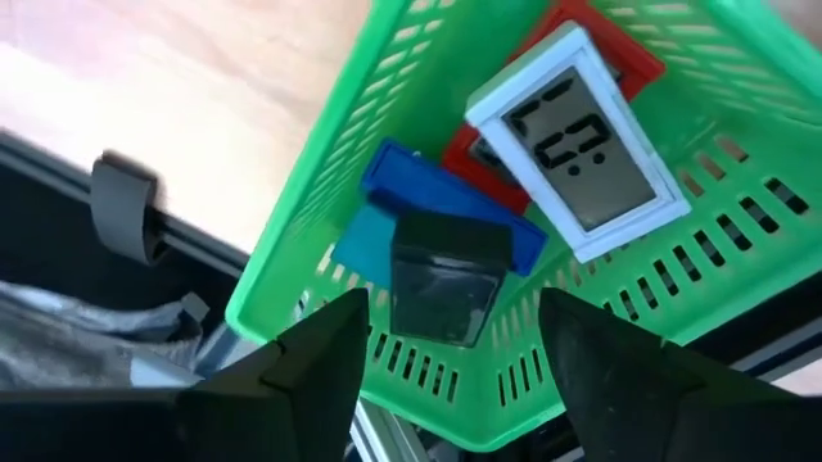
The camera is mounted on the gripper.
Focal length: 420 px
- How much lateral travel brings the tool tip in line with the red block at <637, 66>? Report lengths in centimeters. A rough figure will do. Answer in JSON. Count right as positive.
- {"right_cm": 5}
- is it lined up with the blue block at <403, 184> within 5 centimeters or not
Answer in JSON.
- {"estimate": true}
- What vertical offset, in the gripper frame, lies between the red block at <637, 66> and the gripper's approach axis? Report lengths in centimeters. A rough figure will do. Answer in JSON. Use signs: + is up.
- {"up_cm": 6}
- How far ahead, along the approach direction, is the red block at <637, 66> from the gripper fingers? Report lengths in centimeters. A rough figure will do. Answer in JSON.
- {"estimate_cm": 3}
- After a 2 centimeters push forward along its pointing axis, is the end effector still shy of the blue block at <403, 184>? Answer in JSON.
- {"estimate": true}
